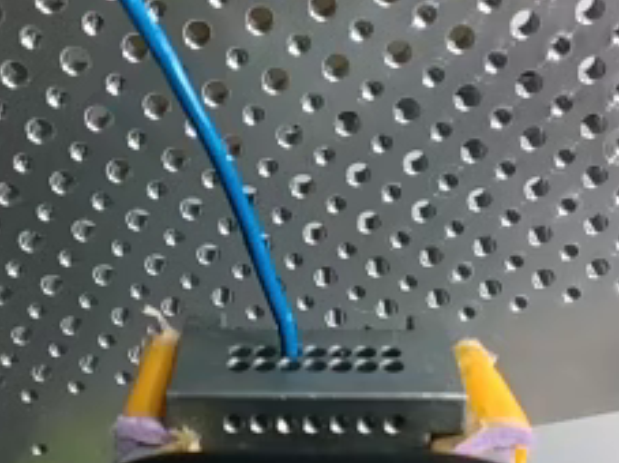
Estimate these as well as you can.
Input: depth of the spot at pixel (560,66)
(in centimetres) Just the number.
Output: 26
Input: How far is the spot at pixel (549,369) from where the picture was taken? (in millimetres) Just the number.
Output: 334
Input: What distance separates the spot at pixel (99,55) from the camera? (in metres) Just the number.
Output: 0.26
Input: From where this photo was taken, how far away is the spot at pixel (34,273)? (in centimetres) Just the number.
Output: 30
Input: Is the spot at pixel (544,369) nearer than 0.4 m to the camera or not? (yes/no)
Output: yes
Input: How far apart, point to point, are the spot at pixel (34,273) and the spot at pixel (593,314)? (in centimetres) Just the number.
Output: 21
